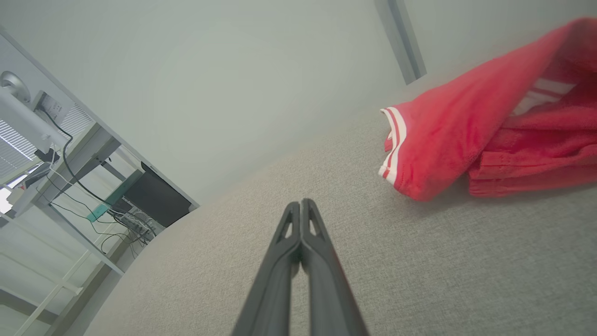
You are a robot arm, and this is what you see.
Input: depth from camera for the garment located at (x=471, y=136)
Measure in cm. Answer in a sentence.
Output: The depth is 16.1 cm.
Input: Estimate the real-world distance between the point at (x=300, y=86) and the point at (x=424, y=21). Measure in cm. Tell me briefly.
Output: Close to 37.5 cm.
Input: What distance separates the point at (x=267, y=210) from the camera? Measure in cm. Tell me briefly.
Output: 35.8 cm.
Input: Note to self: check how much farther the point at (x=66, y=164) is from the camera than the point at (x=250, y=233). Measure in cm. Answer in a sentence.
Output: The point at (x=66, y=164) is farther by 60.0 cm.
